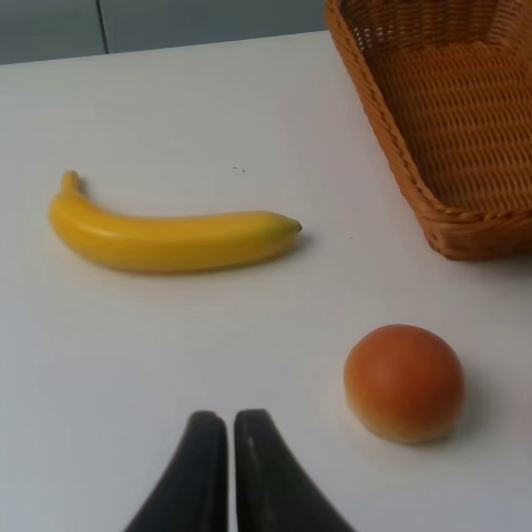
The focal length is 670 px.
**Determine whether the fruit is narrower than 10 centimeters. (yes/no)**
Yes.

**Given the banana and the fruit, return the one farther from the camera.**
banana

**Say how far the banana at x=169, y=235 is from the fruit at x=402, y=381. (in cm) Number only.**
18.0

